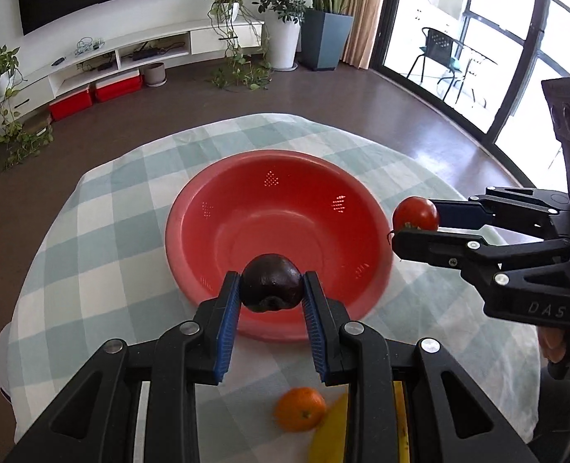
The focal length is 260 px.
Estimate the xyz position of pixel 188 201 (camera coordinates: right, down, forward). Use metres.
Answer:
(-0.099, -0.030, 0.251)

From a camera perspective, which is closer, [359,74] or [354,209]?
[354,209]

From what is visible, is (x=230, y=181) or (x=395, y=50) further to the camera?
(x=395, y=50)

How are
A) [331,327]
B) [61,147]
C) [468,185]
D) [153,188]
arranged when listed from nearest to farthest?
[331,327]
[153,188]
[61,147]
[468,185]

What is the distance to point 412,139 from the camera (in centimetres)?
147.9

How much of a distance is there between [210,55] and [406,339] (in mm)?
2269

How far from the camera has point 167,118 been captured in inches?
49.04

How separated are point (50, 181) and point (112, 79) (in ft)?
2.824

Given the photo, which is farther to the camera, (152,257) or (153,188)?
(153,188)

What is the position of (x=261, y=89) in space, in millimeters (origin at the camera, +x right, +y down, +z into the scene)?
(-152, -960, 1551)

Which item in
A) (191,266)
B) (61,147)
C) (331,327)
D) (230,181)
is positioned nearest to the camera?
(331,327)

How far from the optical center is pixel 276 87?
160.4 centimetres

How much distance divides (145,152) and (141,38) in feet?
4.875

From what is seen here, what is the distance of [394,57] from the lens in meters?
2.157

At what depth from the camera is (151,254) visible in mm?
270

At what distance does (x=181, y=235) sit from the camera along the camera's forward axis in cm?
22.8

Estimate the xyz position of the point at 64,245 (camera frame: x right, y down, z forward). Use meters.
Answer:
(-0.294, 0.025, 0.250)

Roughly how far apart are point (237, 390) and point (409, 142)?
65.48 inches

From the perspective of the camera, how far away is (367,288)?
0.739ft

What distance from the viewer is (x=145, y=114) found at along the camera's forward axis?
1259mm

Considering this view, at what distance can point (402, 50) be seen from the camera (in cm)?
205.4

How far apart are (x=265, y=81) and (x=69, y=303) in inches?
70.34

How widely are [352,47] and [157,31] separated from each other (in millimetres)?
1820
